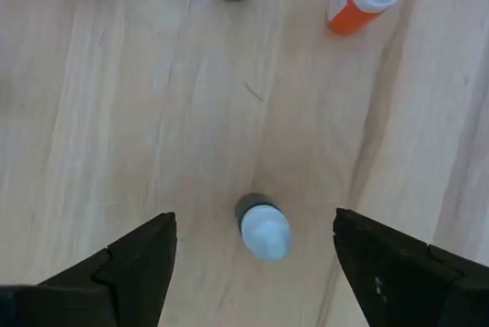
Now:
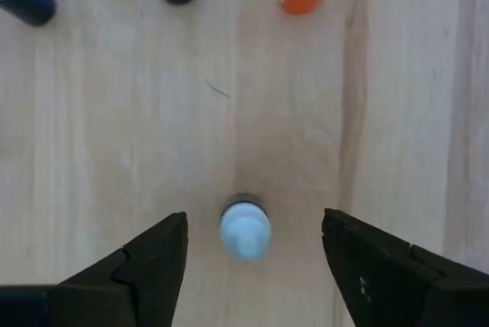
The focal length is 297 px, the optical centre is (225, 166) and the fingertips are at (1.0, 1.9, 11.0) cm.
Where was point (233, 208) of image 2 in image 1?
[256, 209]
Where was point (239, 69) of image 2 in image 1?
[277, 76]
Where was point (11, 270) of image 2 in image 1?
[11, 233]
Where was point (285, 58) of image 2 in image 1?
[321, 74]
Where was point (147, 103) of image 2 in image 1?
[181, 90]
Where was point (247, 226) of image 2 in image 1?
[273, 230]
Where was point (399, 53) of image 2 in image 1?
[423, 91]
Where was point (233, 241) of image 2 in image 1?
[260, 242]
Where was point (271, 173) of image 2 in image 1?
[289, 179]
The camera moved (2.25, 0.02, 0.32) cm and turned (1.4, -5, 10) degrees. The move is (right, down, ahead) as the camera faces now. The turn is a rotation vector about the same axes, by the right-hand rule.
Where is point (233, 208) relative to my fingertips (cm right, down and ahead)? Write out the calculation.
Same point in image 1: (256, 209)
Lens distortion: small
With the camera's turn undone = (256, 209) rotated by (-1.4, 5, -10) degrees = (290, 209)
Disparity in x = 290 − 233 = 57 px
Pixels from centre = 290 − 225 = 65 px
Depth = (focal length × move right − pixels from centre × move ahead) ÷ disparity = (297 × 2.25 − 65 × 0.32) ÷ 57 = (668.25 − 20.8) ÷ 57 = 647.45 ÷ 57 = 11.4 cm
Right of the camera = (x − centre x) × depth ÷ focal length = (233 − 225) × 11.4 ÷ 297 = 0.3 cm
Down from the camera = (y − centre y) × depth ÷ focal length = (208 − 166) × 11.4 ÷ 297 = 1.6 cm
Offset = (right, down, depth) − fingertips = (0.3, 1.6, 11.4) − (1.0, 1.9, 11.0) = (-0.7, -0.3, 0.4) cm
Between the fingers? maybe
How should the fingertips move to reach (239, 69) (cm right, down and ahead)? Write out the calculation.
Same point in image 1: (277, 76)
Lens distortion: small
With the camera's turn undone = (277, 76) rotated by (-1.4, 5, -10) degrees = (287, 72)
Disparity in x = 287 − 239 = 48 px
Pixels from centre = 287 − 225 = 62 px
Depth = (focal length × move right − pixels from centre × move ahead) ÷ disparity = (297 × 2.25 − 62 × 0.32) ÷ 48 = (668.25 − 19.84) ÷ 48 = 648.41 ÷ 48 = 13.5 cm
Right of the camera = (x − centre x) × depth ÷ focal length = (239 − 225) × 13.5 ÷ 297 = 0.6 cm
Down from the camera = (y − centre y) × depth ÷ focal length = (69 − 166) × 13.5 ÷ 297 = -4.4 cm
Offset = (right, down, depth) − fingertips = (0.6, -4.4, 13.5) − (1.0, 1.9, 11.0) = (-0.4, -6.3, 2.5) cm
Between the fingers? no
